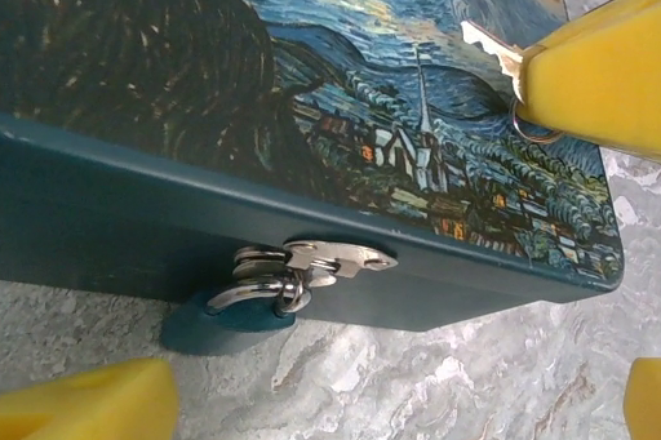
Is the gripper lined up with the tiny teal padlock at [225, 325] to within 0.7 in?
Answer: no
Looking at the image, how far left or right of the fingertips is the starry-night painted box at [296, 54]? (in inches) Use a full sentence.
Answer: The horizontal offset in the image from the tool tip to the starry-night painted box at [296, 54] is 0.7 in left.
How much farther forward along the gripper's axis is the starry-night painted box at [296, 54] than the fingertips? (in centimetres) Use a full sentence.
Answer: Measured along the approach axis, the fingertips are short of the starry-night painted box at [296, 54] by 2.1 cm.
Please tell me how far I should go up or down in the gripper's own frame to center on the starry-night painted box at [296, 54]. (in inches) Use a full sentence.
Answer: For the arm to point straight at the starry-night painted box at [296, 54], its up/down shift in the gripper's own frame is 2.2 in up.
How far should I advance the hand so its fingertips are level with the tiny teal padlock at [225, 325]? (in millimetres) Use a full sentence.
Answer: The approach-axis offset between the TCP and the tiny teal padlock at [225, 325] is 21 mm.
